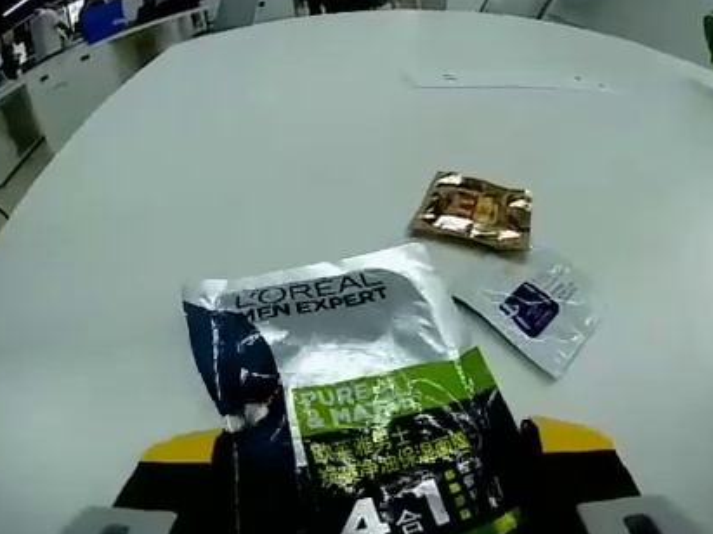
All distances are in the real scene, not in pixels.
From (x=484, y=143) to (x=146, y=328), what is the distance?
25.4 centimetres

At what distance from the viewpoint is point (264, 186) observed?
0.756ft

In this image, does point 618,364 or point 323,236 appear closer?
point 618,364

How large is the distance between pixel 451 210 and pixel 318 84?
24.9 centimetres

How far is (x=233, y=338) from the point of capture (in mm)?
144

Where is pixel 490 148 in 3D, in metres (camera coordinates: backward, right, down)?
(-0.250, 0.098, -0.088)

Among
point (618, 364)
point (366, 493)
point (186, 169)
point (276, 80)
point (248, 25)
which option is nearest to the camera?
point (366, 493)

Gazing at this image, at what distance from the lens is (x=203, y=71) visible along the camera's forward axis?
45.6cm

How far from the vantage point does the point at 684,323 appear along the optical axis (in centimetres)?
13.5

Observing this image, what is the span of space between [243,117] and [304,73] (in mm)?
124

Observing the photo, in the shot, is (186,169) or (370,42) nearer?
(186,169)

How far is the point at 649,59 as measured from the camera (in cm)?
61.4

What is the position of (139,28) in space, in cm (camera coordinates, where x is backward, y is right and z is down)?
(-160.4, -135.9, -144.6)

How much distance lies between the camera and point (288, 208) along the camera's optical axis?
0.696ft

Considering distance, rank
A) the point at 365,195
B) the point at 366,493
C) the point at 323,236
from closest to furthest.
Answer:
the point at 366,493 → the point at 323,236 → the point at 365,195

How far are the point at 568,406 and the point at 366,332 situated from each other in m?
0.088

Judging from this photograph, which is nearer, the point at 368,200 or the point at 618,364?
the point at 618,364

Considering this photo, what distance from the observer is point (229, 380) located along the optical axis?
0.433 ft

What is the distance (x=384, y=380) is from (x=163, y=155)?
271 millimetres

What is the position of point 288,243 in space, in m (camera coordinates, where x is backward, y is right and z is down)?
(-0.192, -0.036, -0.012)

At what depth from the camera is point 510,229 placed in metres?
0.186

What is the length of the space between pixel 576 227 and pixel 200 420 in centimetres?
21.7

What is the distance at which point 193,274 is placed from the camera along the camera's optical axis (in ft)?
0.594
